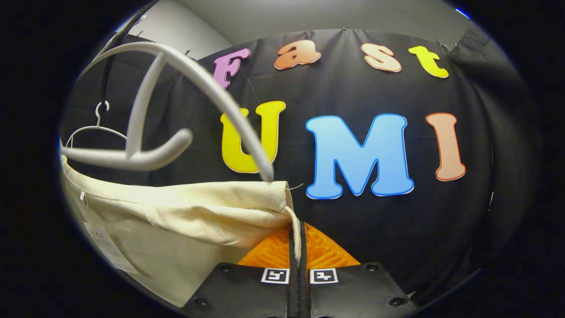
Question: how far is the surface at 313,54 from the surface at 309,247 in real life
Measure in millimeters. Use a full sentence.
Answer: Going straight from the surface at 309,247 to the surface at 313,54 covers 796 mm.

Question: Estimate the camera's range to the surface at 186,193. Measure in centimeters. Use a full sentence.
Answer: The z-distance from the camera to the surface at 186,193 is 13.6 cm.

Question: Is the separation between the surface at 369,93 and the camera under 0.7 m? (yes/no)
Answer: Yes.

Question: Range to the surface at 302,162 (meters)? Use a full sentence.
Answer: The surface at 302,162 appears at a camera distance of 0.508 m.

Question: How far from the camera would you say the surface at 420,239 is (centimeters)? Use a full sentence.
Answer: The surface at 420,239 has a depth from the camera of 33.0 cm.

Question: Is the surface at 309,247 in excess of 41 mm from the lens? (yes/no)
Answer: Yes.

